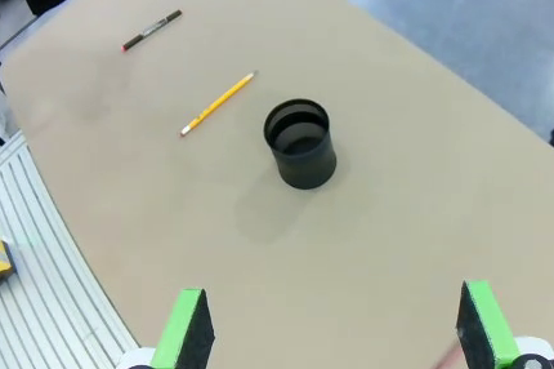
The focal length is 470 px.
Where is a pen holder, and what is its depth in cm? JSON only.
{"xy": [296, 127], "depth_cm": 61.1}
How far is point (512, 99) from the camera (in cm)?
176.9
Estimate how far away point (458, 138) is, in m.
0.646
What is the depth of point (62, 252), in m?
0.779
